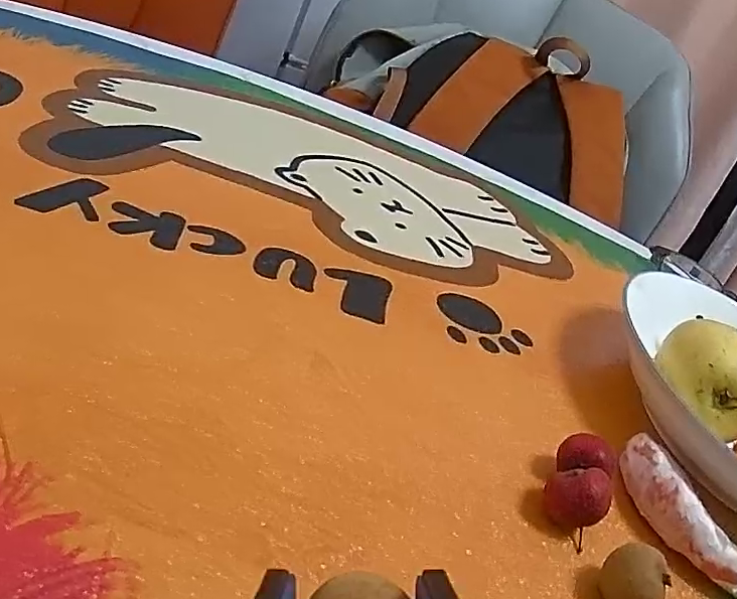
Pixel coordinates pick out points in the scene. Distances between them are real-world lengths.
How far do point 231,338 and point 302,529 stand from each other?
92 mm

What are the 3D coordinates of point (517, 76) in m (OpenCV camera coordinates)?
(0.171, -0.264, 0.836)

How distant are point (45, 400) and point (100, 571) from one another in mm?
68

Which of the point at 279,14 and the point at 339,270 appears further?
the point at 279,14

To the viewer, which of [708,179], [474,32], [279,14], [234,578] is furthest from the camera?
[708,179]

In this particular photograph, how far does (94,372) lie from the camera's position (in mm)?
248

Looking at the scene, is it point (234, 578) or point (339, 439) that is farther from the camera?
point (339, 439)

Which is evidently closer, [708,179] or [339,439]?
[339,439]

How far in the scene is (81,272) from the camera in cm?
29.0

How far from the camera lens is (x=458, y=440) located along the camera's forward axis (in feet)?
0.97

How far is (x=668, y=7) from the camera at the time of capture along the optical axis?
1456mm

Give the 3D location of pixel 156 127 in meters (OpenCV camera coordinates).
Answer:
(-0.124, -0.105, 0.425)

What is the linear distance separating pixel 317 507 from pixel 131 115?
0.951 feet

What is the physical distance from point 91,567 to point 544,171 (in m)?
0.69

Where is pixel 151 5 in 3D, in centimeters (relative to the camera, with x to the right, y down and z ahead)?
(-29.9, -42.2, 96.9)

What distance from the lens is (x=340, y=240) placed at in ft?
1.29

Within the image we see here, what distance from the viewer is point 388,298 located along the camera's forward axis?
0.36 metres

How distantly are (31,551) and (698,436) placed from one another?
27.6 cm

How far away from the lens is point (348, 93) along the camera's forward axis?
0.81 meters

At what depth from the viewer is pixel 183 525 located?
21.2 cm

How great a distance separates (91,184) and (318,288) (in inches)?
4.90

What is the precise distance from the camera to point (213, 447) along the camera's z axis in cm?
24.3

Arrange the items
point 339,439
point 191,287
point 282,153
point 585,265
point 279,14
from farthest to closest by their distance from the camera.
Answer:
point 279,14, point 585,265, point 282,153, point 191,287, point 339,439
